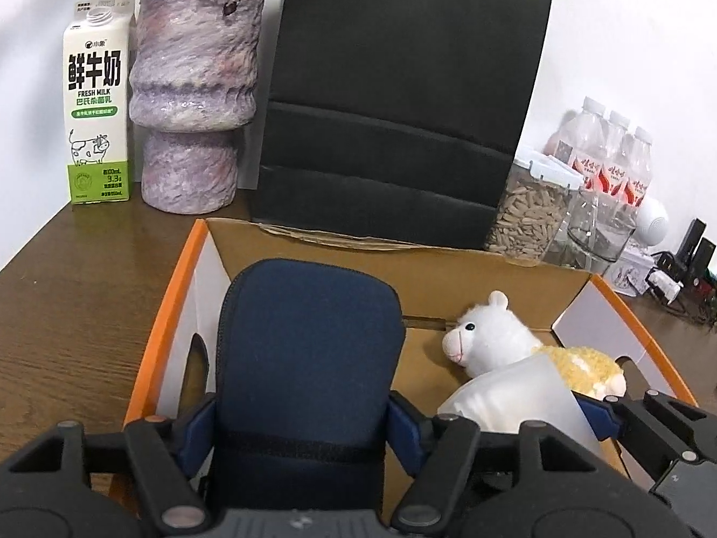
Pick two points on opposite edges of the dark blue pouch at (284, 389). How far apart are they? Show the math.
Physical size ≈ 6.0 cm
Endpoints: (216, 383), (388, 398)
Size in the image = √((388 − 216)² + (398 − 383)²) = 173 px
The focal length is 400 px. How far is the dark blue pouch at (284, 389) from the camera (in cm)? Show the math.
Depth = focal length × physical size ÷ size in the image = 400 × 6.0 ÷ 173 = 13.9 cm
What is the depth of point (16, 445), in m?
0.174
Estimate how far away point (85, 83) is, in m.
0.327
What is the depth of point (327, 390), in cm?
13.3
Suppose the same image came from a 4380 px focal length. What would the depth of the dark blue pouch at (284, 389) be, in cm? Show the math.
Depth = focal length × physical size ÷ size in the image = 4380 × 6.0 ÷ 173 = 151.9 cm
